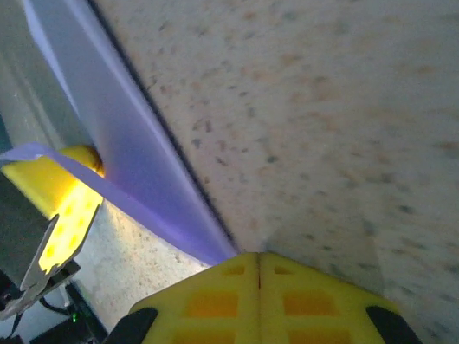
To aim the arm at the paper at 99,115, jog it 7.6 cm to the left and 1.4 cm up.
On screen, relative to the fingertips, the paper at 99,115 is higher.
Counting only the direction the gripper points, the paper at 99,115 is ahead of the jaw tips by 8.1 cm.
